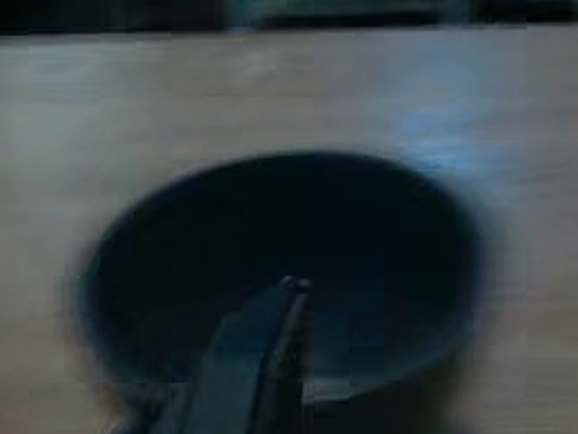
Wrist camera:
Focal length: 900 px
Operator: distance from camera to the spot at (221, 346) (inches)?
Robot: 3.5in
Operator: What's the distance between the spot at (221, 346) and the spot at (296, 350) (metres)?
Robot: 0.010m
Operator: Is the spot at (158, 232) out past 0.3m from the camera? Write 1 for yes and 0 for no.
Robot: 0
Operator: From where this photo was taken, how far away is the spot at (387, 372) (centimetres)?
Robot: 16.3cm
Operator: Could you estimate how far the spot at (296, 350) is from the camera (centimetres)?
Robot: 9.4cm
